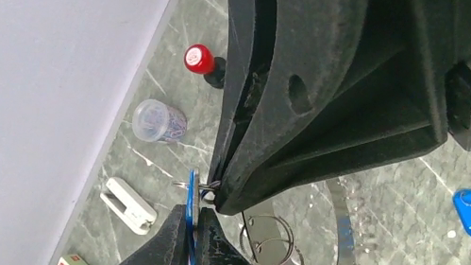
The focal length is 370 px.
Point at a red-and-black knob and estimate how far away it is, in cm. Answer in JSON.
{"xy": [199, 61], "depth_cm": 46.1}
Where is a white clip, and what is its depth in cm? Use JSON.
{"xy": [122, 199], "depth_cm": 56.3}
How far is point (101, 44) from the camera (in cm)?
56.5
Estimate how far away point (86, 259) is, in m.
0.129
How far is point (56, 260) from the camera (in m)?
0.105
